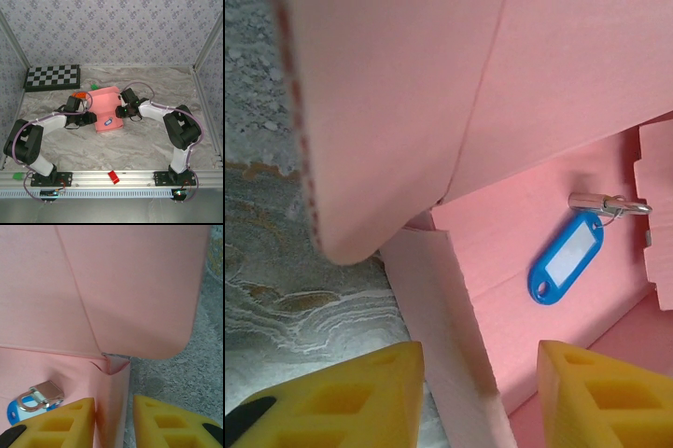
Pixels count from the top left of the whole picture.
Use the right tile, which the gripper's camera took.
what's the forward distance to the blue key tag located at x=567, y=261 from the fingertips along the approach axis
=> 7.1 centimeters or so.
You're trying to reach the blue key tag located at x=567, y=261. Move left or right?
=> Right, that's it.
